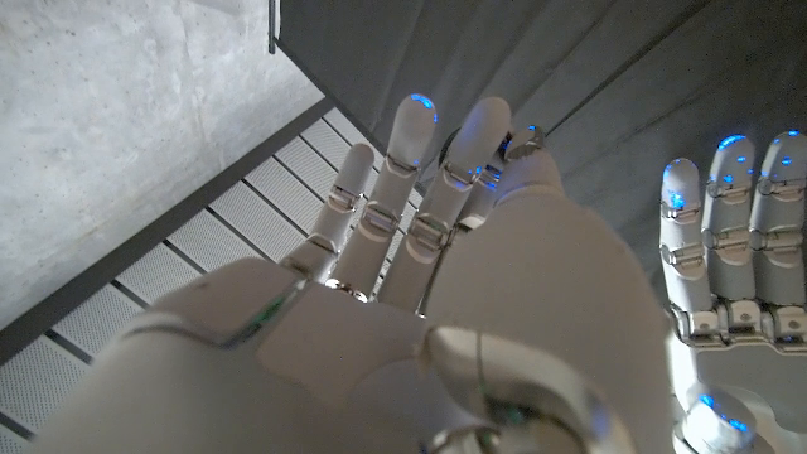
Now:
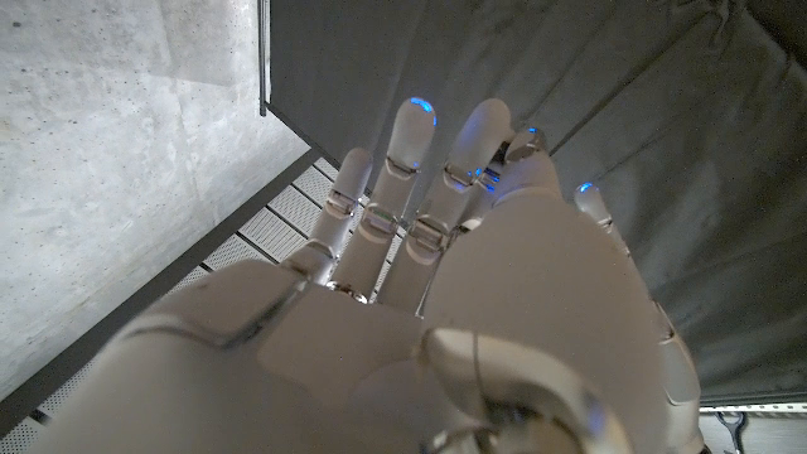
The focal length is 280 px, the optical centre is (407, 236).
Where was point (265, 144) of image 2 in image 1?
[273, 88]
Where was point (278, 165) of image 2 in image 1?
[286, 114]
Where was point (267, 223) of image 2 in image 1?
[276, 175]
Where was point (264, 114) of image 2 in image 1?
[273, 52]
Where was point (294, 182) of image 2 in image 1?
[303, 134]
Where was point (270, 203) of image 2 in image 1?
[278, 154]
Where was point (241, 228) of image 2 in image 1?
[247, 176]
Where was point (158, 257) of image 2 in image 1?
[164, 196]
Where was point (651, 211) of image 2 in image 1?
hidden
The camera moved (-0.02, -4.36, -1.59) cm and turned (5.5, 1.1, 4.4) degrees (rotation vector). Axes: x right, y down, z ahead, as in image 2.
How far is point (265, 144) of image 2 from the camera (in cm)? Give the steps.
Match in image 1: (273, 88)
Lens distortion: small, but non-square pixels can throw off triangulation
Depth by eye ≈ 129.0 cm
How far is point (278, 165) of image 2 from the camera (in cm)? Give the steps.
Match in image 1: (286, 114)
Lens distortion: small, but non-square pixels can throw off triangulation
Depth by eye ≈ 153.6 cm
